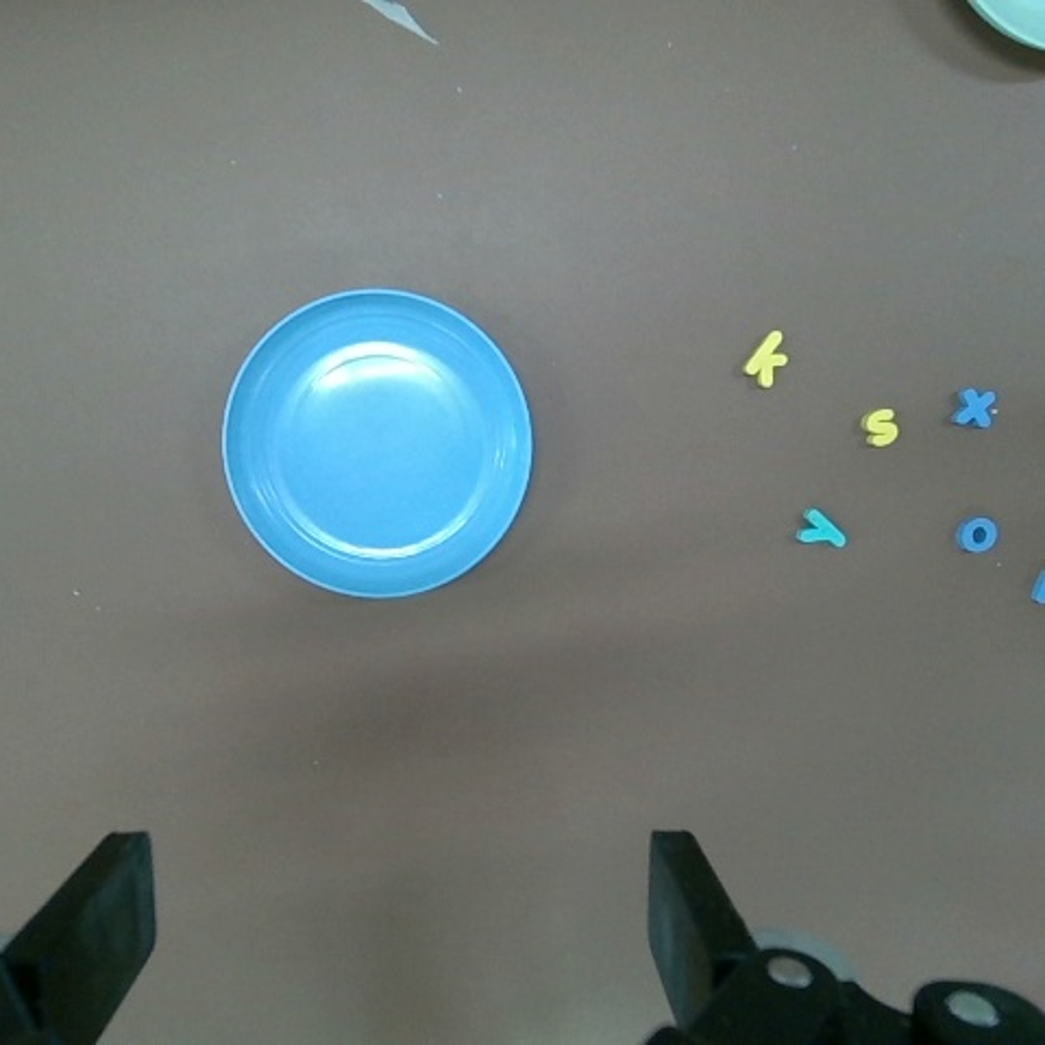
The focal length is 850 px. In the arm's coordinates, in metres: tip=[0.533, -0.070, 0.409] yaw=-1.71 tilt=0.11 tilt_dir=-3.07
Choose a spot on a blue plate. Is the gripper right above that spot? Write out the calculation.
Blue plate: at (375, 423)
Spot straight below the gripper: (427, 506)
Offset right in the image ≈ -0.032 m
Offset up in the image ≈ 0.056 m
Image right, in the arm's axes = (cos(yaw), sin(yaw)) = (cos(-1.71), sin(-1.71)) = (-0.139, -0.990)
Image up, in the arm's axes = (-sin(yaw), cos(yaw)) = (0.990, -0.139)
Move = offset right * image right + offset up * image up = -0.032 * (-0.139, -0.990) + 0.056 * (0.990, -0.139) = (0.060, 0.024) m
Target = tip + move = (0.533, -0.070) + (0.060, 0.024) = (0.593, -0.046) m
Distance to move = sqrt(0.060^2 + 0.024^2) = 0.065 m
Lined up (within 0.02 m)? 0.065 >= 0.02, so no
